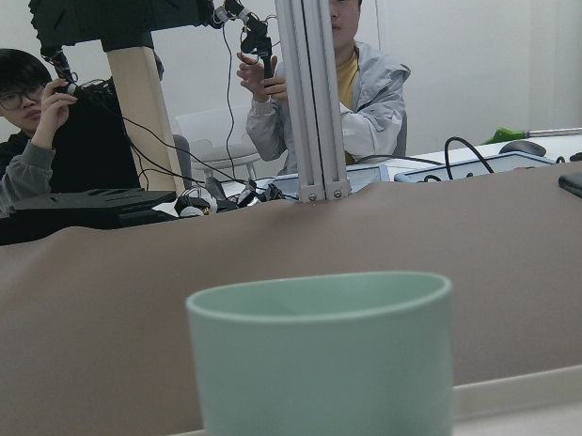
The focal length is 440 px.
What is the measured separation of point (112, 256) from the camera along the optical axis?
496 millimetres

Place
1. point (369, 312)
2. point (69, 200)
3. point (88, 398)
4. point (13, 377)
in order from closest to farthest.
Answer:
point (369, 312)
point (88, 398)
point (13, 377)
point (69, 200)

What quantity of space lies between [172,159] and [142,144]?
0.294 feet

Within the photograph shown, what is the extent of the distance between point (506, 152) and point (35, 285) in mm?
968

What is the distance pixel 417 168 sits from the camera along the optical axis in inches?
41.80

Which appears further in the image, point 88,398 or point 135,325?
point 135,325

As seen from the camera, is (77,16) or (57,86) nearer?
(77,16)

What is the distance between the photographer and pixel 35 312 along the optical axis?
0.387 m

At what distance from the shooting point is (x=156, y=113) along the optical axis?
1.155 meters

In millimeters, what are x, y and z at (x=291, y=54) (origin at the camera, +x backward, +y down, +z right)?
(-525, -196, 1)

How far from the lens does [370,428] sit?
0.137 metres

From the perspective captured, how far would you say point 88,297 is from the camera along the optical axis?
0.400 m

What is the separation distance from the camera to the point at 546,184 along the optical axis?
1.695 feet

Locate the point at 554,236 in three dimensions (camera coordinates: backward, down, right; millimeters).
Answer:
(-378, 16, 229)

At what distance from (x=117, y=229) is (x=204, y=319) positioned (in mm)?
509

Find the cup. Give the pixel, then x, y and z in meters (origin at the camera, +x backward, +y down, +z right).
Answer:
(322,356), at (-0.131, 0.042, 0.010)

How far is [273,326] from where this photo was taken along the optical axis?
13.0cm

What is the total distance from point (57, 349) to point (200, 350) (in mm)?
230
